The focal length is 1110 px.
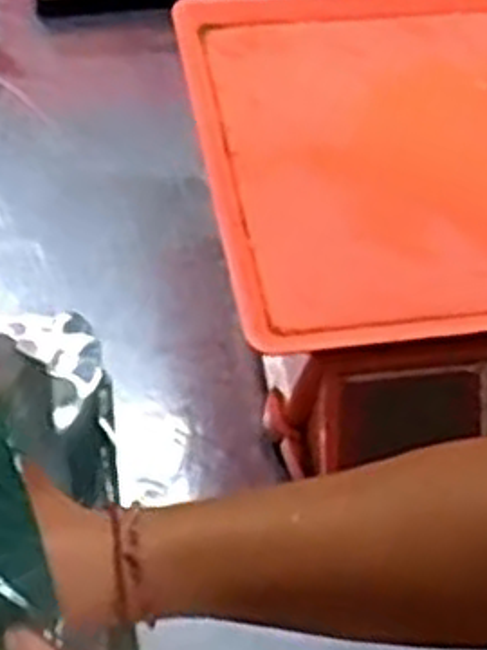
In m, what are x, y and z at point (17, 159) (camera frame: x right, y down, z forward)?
(-0.144, -0.105, 0.694)

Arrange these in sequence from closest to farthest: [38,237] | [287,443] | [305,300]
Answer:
[305,300], [287,443], [38,237]

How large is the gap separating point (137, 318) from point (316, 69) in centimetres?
18.0

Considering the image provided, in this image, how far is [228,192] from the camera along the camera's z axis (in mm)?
561

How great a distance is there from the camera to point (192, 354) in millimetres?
650

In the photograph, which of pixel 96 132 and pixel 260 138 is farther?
pixel 96 132

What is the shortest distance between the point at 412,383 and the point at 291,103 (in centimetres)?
16.3

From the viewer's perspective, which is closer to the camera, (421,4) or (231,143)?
(231,143)

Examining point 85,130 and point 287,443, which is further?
point 85,130

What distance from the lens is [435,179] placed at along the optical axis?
0.589m

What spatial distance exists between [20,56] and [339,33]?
0.239 metres

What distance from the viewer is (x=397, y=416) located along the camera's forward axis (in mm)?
568

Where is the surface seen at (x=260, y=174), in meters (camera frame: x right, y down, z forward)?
(0.009, -0.078, 0.565)

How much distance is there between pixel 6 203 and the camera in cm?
67.6

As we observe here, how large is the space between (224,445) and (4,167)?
0.742ft

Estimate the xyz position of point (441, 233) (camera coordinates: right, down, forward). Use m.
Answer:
(0.101, -0.047, 0.568)

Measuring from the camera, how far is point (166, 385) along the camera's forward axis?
2.092 feet

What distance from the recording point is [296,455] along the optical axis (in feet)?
1.954

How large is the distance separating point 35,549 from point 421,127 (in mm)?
318

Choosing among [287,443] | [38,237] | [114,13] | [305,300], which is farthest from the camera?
[114,13]

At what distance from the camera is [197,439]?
62.6cm

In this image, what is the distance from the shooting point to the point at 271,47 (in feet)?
2.004

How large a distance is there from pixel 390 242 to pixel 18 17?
0.347m
